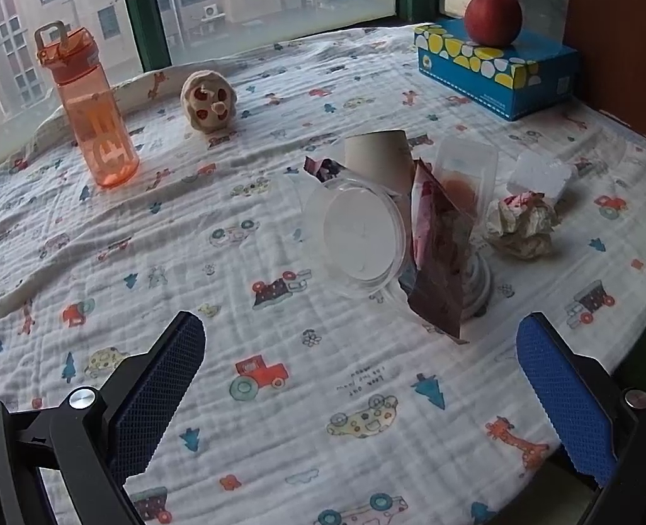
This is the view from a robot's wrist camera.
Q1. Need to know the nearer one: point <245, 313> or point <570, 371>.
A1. Point <570, 371>

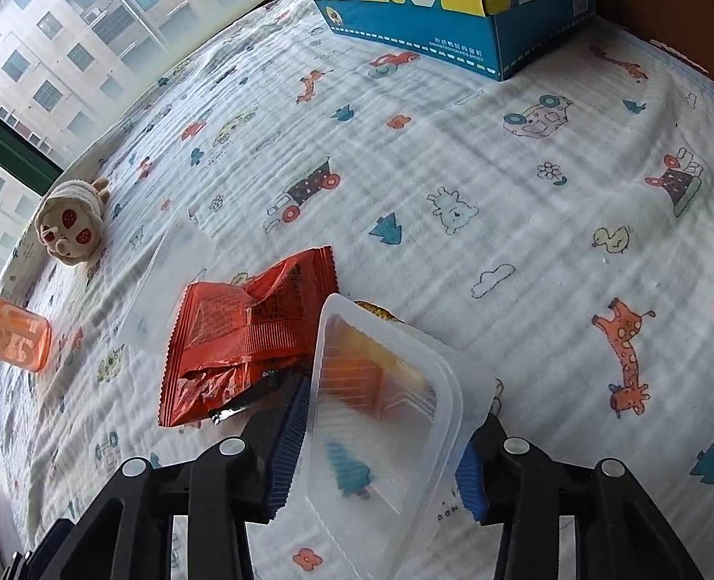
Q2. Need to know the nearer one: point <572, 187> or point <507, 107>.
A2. Point <572, 187>

